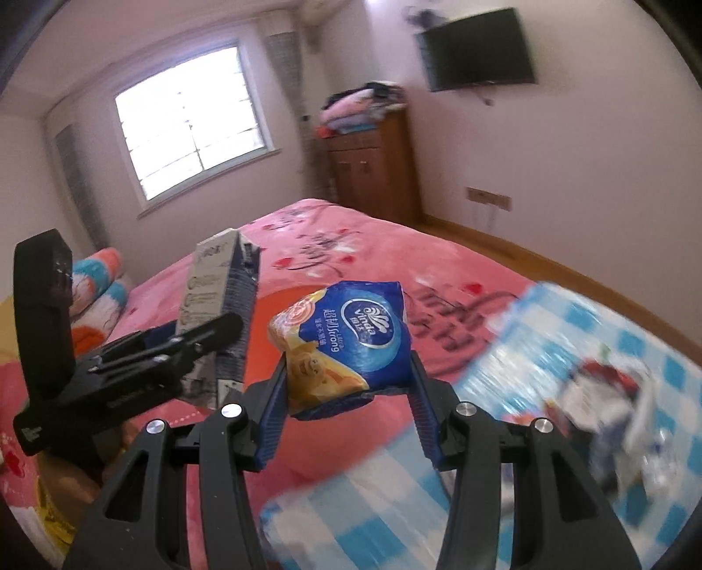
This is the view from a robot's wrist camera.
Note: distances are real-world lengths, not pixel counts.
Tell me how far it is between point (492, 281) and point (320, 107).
2.60 meters
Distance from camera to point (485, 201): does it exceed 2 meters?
no
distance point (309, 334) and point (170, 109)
3.01 meters
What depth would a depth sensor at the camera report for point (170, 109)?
1.74 meters
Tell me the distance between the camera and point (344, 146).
2.07 meters
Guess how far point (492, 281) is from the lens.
0.62 meters
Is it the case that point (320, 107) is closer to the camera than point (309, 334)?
no
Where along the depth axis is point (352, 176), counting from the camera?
2.23 meters
